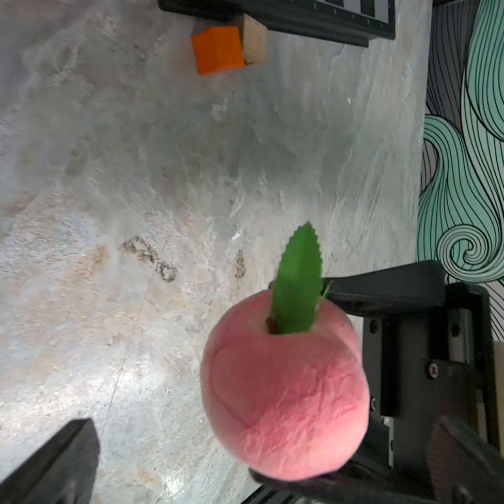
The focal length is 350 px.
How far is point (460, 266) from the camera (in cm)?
75.8
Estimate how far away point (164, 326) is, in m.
0.30
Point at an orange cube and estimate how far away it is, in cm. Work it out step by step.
Position in the image: (217, 44)
Edges: (195, 53), (242, 44)
Apparent size = sqrt((242 - 195)**2 + (53 - 44)**2) = 48 px
True size ~ 4.0 cm
Depth = focal length * true size / apparent size = 350 * 4.0 / 48 = 29.2 cm
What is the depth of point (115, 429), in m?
0.27
